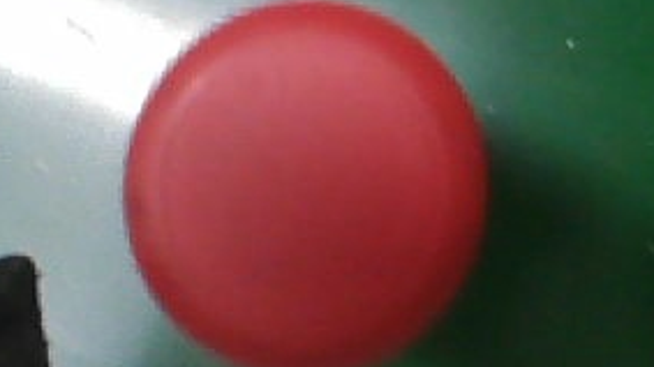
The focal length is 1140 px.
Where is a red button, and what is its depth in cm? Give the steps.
Pixel: (308, 162)
Edges: (177, 320), (438, 59)
Apparent span = √((438 - 177)² + (320 - 59)²) = 369 px
Actual span ≈ 4.0 cm
Distance from the camera = focal length · actual span / apparent span = 1140 · 4.0 / 369 = 12.4 cm
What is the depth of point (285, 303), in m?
0.120
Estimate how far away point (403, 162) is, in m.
0.122
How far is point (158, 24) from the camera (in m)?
0.194
